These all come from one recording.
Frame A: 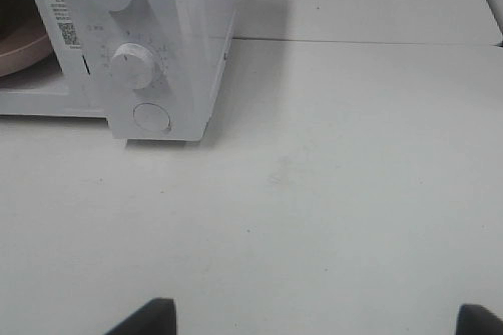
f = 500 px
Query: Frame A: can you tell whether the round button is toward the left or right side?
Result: Left.
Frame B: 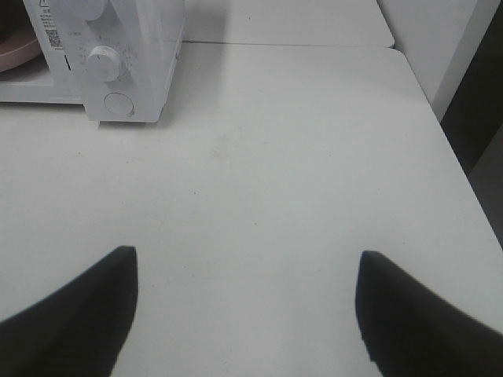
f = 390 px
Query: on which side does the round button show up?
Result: Left.
